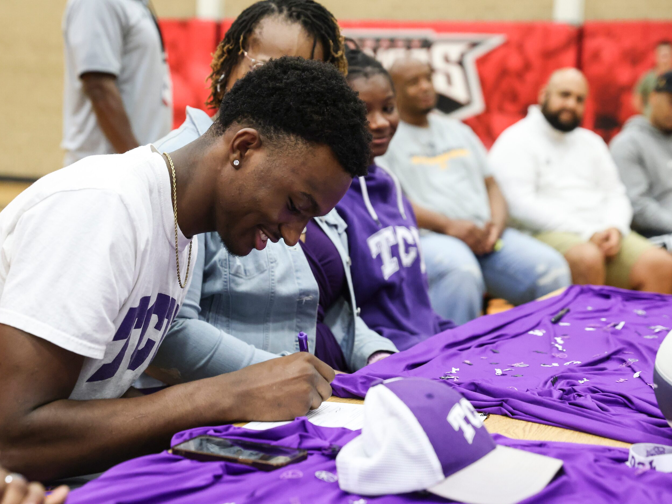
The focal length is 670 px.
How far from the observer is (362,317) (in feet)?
6.75

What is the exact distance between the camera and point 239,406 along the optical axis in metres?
1.12

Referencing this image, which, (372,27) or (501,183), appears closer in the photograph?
(501,183)

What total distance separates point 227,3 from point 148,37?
4989mm

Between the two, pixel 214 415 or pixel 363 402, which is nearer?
pixel 214 415

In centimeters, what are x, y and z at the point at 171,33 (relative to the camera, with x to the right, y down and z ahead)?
(-170, -225, 689)

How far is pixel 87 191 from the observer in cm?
100

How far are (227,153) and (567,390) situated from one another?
812 millimetres

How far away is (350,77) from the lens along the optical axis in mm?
2286

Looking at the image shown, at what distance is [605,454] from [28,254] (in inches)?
35.7

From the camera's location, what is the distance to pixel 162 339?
1271mm

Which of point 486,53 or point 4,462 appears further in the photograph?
point 486,53

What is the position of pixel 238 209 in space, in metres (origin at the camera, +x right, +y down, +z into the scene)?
(-0.17, -0.07, 1.15)

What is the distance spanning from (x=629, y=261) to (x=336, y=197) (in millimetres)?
2944

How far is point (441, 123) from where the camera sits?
365cm

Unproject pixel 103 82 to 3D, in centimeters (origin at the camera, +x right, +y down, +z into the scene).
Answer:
(-91, -66, 261)

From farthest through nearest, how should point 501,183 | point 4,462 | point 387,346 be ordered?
point 501,183
point 387,346
point 4,462

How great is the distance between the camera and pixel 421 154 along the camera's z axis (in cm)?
348

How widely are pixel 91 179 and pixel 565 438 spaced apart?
0.87m

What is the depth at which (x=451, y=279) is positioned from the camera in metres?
2.99

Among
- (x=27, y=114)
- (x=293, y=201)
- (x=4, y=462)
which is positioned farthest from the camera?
(x=27, y=114)

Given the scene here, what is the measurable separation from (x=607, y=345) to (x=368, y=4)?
6138 millimetres

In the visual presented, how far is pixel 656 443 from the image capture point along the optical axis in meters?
1.09
